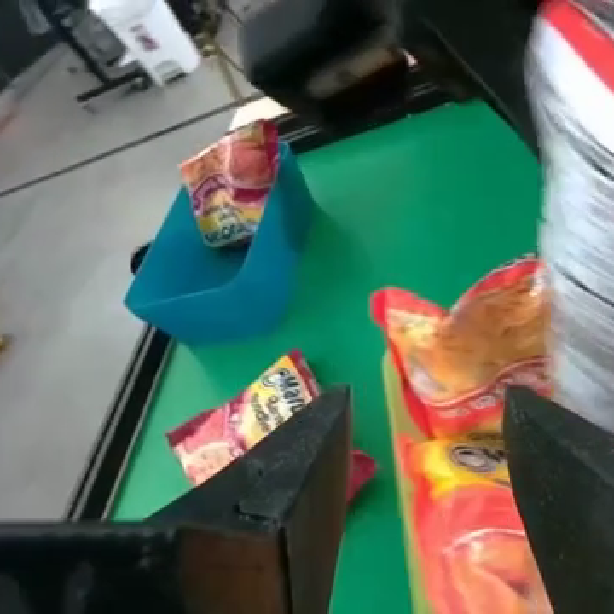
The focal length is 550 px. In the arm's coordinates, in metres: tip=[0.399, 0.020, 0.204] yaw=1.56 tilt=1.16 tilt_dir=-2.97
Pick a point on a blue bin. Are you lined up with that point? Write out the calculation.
Blue bin: at (208, 292)
Spot straight below the gripper: below the picture
Gap right in the picture ≈ -0.204 m
Gap up in the picture ≈ 0.240 m
Picture right, in the arm's axes = (cos(yaw), sin(yaw)) = (cos(1.56), sin(1.56)) = (0.011, 1.000)
Picture up, in the arm's axes = (-sin(yaw), cos(yaw)) = (-1.000, 0.011)
Move = gap right × picture right + gap up × picture up = -0.204 × (0.011, 1.000) + 0.240 × (-1.000, 0.011) = (-0.242, -0.201) m
Goal = tip + move = (0.399, 0.020) + (-0.242, -0.201) = (0.157, -0.181) m
Length of the move = √((-0.242)² + (-0.201)²) = 0.315 m
Lined up (within 0.02 m)? 0.315 ≥ 0.02, so no
